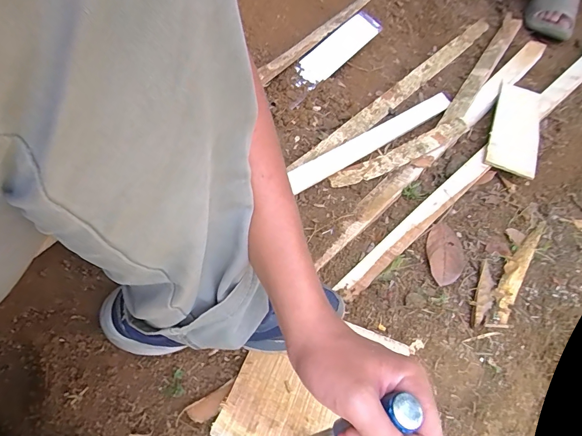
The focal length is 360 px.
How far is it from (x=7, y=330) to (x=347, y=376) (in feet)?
1.358

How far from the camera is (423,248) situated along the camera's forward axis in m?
0.597

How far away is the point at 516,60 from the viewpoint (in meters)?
0.835

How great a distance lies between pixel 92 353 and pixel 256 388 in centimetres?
20.5

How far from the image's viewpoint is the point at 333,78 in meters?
0.758

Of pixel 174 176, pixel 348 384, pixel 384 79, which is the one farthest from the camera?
pixel 384 79

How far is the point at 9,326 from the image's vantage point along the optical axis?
0.425m

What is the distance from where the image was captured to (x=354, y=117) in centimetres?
72.8

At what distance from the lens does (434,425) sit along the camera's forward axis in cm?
22.6

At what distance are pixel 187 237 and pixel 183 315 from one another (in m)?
0.134

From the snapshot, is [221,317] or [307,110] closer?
[221,317]

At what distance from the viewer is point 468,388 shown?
1.583ft

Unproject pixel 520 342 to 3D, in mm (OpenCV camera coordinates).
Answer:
(333, 181, 527)

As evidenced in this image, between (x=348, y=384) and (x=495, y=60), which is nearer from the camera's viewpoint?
(x=348, y=384)

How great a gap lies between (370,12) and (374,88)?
218 millimetres

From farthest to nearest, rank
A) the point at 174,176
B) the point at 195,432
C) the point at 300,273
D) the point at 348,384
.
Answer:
the point at 195,432
the point at 300,273
the point at 348,384
the point at 174,176

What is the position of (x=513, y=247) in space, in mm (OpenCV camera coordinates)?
(372, 50, 607)

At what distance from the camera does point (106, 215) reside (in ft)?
0.517

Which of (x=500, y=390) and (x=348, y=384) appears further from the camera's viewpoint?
(x=500, y=390)

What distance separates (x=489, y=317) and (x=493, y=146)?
0.328m

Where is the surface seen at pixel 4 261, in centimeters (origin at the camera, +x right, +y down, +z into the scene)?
(-19.9, 3.0, 25.2)

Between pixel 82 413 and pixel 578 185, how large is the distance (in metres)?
0.859

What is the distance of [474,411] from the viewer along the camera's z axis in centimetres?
46.8
